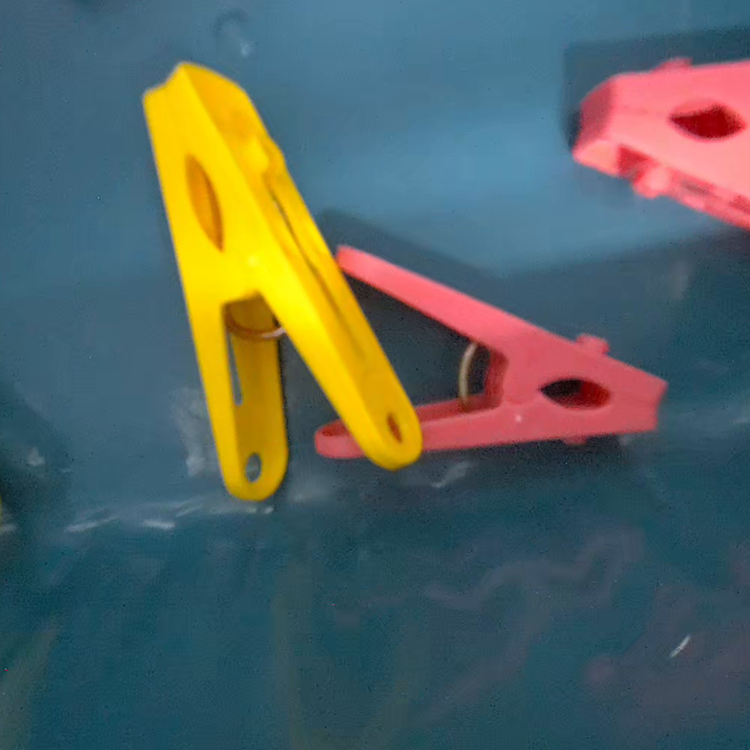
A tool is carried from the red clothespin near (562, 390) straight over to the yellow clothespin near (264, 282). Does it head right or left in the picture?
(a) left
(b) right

a

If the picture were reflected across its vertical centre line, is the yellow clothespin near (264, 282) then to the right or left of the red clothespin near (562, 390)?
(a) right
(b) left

a

